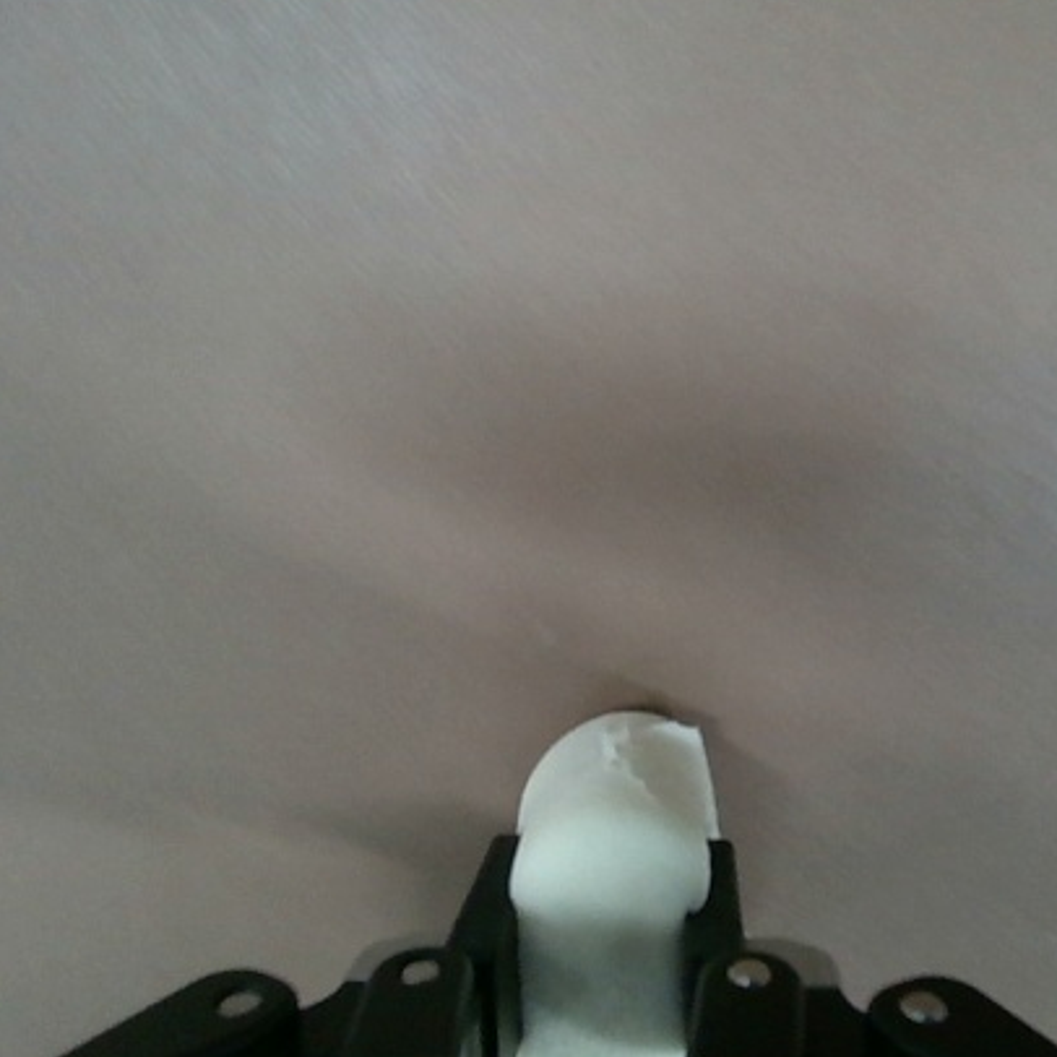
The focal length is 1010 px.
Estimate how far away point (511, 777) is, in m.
0.16
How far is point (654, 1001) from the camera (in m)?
0.13
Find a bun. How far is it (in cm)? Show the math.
Location: (610, 839)
Endpoints: (517, 928), (685, 952)
Span in the image = √((685 − 517)² + (952 − 928)²) = 170 px
Physical span ≈ 2.3 cm
Depth = focal length × physical span / span in the image = 1010 × 2.3 / 170 = 13.7 cm
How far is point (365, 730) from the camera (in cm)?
15.6
